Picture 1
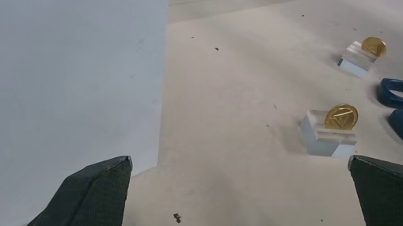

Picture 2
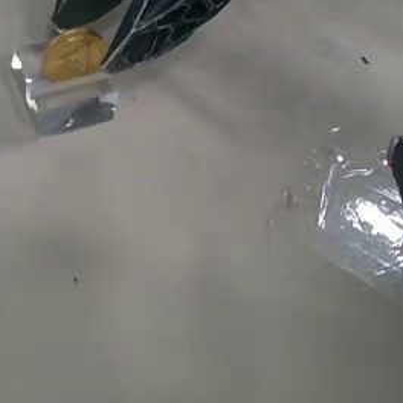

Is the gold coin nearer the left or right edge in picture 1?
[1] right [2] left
[1] right
